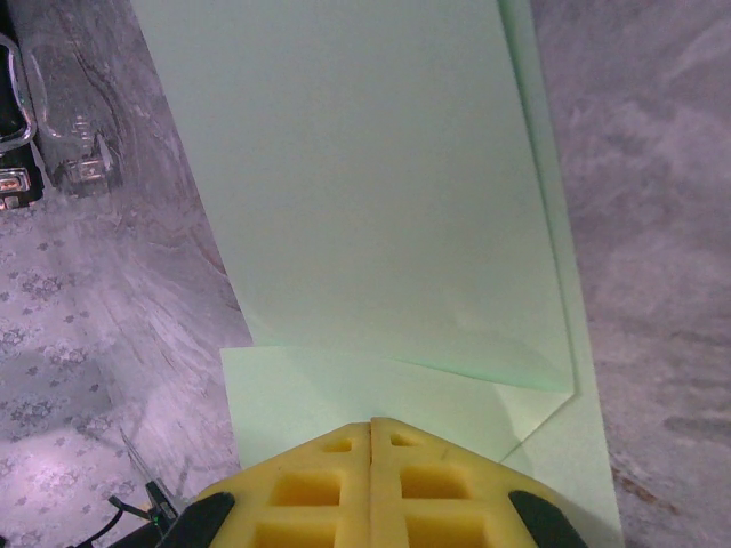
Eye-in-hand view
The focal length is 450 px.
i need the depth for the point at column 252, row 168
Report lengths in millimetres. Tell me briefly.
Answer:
It's 102 mm away.
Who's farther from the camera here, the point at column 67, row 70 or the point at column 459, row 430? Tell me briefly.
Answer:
It's the point at column 67, row 70.
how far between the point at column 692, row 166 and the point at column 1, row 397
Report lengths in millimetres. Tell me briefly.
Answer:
~819 mm
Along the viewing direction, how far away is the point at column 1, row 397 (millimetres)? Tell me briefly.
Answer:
It's about 623 mm away.
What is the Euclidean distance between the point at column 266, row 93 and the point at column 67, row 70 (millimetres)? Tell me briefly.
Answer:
approx 206 mm
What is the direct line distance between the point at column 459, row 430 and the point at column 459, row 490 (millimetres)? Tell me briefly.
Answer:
They're about 9 mm apart.
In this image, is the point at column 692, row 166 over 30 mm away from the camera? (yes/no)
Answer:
Yes.
